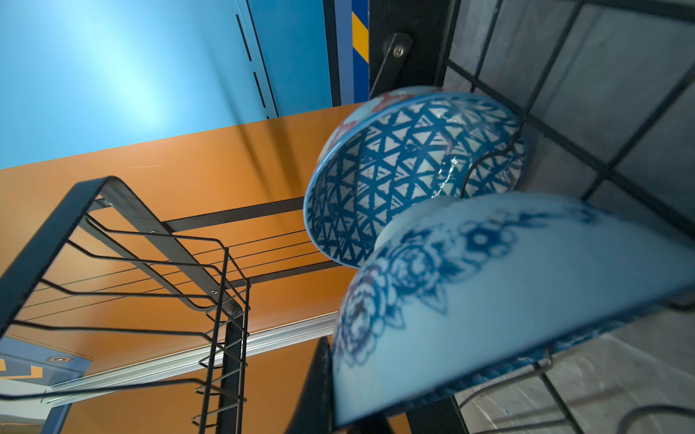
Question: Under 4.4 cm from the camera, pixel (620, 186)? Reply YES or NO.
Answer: NO

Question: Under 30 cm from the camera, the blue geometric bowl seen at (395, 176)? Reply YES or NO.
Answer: YES

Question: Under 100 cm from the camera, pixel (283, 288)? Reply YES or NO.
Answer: YES

